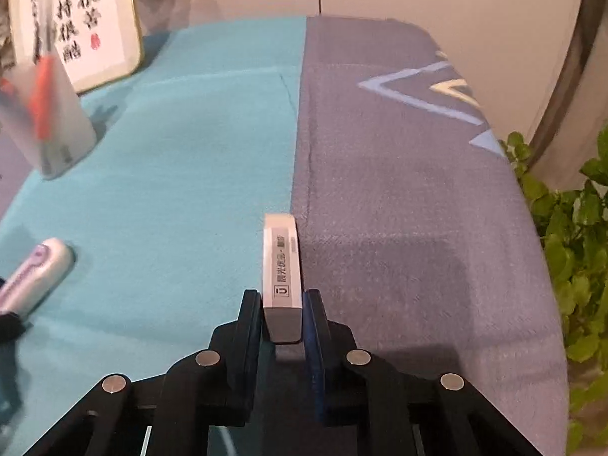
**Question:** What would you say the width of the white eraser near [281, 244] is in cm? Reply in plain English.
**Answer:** Just about 1.6 cm.

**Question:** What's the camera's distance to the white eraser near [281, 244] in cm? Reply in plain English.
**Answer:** The camera is 14.5 cm from the white eraser near [281, 244].

